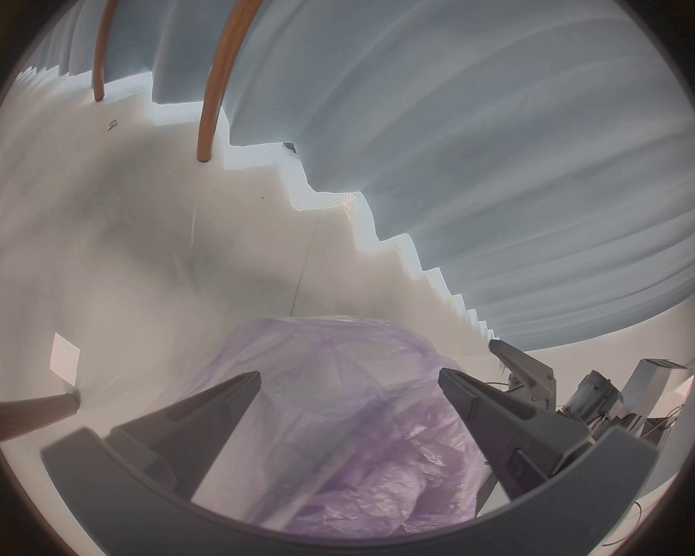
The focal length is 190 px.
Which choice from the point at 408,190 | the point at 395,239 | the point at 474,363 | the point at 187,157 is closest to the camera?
the point at 187,157

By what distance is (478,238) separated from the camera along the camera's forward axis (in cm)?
45.5

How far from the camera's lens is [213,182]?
11.30 inches

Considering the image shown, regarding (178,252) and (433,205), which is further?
(433,205)

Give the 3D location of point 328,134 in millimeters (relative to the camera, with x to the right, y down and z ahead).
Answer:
(-35, -263, 303)

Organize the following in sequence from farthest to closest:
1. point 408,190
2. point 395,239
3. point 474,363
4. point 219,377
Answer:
1. point 474,363
2. point 395,239
3. point 408,190
4. point 219,377

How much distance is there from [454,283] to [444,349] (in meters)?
0.246

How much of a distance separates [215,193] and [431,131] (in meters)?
0.409

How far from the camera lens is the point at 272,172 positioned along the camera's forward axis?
0.378 metres

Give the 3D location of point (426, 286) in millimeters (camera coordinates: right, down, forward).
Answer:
(282, 31, 658)

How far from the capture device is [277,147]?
1.309 feet

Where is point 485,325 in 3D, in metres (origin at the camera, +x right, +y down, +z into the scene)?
(0.912, 0.310, 1.086)

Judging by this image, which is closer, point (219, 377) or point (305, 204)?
point (219, 377)

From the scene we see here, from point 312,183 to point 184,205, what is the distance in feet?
0.802

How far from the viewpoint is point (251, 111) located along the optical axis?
0.243m

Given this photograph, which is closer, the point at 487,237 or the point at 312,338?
the point at 312,338

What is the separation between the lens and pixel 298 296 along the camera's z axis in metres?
0.337

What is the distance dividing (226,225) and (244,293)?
0.395ft

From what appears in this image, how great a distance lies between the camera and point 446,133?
293 mm

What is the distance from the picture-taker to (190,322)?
0.699 feet

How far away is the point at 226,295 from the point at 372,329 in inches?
12.01

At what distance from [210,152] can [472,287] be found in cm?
84.8

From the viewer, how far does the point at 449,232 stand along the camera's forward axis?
508 millimetres
